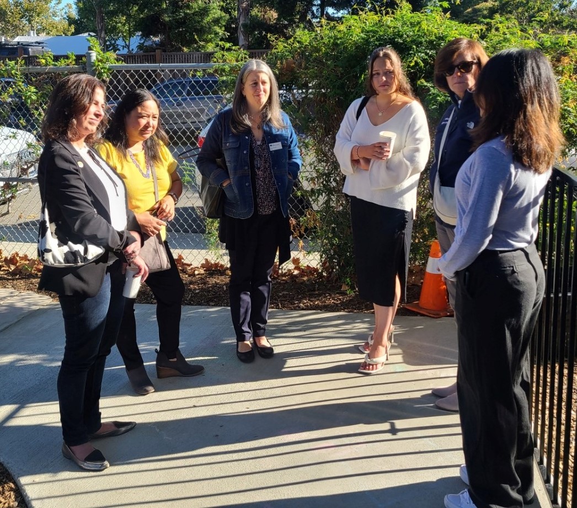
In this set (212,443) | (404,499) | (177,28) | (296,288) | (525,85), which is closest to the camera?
(525,85)

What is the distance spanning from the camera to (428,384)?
3836 millimetres

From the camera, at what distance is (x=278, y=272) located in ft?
20.0

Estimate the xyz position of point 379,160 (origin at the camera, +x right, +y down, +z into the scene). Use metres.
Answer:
(0.56, -0.57, 3.76)

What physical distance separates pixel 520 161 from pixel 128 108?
2.28 metres

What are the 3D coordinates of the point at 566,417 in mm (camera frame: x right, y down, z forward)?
(1112, 652, 2451)

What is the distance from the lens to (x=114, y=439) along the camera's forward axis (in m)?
3.37

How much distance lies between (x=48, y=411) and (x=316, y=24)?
3730 mm

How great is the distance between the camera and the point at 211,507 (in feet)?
9.12

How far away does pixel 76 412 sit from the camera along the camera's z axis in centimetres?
307

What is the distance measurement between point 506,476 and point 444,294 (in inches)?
100

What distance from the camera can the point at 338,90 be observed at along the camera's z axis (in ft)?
16.3

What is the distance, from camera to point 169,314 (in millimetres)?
3975

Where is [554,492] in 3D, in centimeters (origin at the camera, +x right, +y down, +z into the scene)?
(116, 104, 267)

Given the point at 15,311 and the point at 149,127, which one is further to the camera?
the point at 15,311

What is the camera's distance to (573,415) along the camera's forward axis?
11.8 ft

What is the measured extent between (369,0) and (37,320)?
410 centimetres

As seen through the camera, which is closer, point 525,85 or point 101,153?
point 525,85

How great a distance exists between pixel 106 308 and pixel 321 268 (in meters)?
3.00

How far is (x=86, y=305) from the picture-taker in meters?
2.91

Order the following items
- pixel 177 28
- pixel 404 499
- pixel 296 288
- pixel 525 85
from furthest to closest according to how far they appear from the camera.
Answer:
pixel 177 28, pixel 296 288, pixel 404 499, pixel 525 85

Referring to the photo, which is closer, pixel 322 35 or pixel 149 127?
pixel 149 127

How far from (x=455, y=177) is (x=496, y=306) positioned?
1.12m
